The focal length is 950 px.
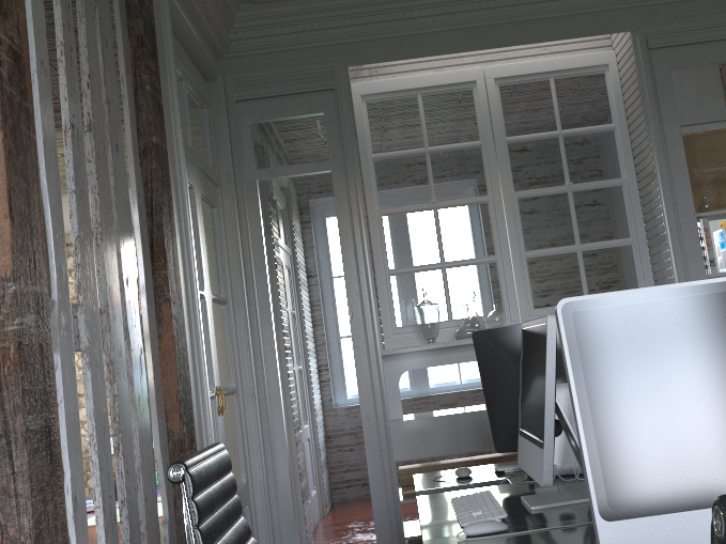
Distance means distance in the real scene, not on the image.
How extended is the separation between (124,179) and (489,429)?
2.43 metres

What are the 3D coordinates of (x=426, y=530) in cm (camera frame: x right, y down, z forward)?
(16, 64, 236)

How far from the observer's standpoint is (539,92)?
16.8ft

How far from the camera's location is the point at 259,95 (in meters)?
4.79

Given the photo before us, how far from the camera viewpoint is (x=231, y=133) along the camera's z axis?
478 cm

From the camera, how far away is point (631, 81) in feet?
16.0

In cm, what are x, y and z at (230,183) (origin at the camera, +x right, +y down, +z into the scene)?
(-65, -43, 463)

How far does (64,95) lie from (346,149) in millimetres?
2426

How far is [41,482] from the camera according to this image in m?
1.85

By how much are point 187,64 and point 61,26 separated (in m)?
1.69

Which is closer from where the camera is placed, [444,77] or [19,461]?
[19,461]

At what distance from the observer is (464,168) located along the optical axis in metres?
5.10

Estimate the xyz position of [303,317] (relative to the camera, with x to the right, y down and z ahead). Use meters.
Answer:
(-0.49, 0.37, 7.78)

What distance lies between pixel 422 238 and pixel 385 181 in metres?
0.37

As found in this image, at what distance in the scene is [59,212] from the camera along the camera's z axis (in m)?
2.26

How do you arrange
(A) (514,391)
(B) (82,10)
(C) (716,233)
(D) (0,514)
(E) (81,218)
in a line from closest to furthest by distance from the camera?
1. (D) (0,514)
2. (E) (81,218)
3. (B) (82,10)
4. (A) (514,391)
5. (C) (716,233)

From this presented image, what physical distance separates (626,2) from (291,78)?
1757 millimetres

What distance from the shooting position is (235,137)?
15.7ft

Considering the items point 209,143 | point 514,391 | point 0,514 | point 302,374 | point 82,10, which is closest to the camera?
point 0,514

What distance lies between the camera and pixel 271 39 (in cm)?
476

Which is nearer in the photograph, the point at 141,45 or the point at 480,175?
the point at 141,45

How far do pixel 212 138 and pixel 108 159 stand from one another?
1859 millimetres

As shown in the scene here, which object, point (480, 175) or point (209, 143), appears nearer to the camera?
point (209, 143)
